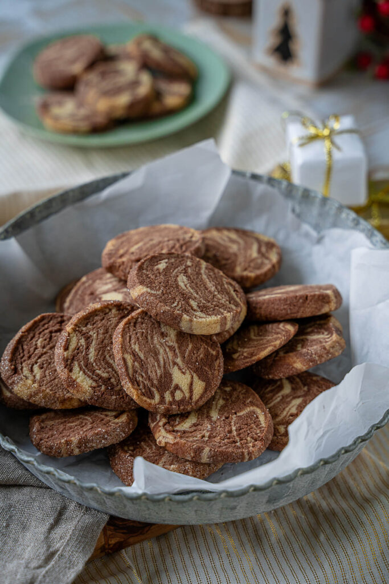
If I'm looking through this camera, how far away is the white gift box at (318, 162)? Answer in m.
0.516 m
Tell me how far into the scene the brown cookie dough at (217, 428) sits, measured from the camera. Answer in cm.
40.0 cm
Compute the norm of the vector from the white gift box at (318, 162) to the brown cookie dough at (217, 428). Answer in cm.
19.4 cm
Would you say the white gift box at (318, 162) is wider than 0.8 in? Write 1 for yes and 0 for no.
1
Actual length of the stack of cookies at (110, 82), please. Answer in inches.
4.7 in
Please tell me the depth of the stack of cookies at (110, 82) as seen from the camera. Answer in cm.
62.6 cm
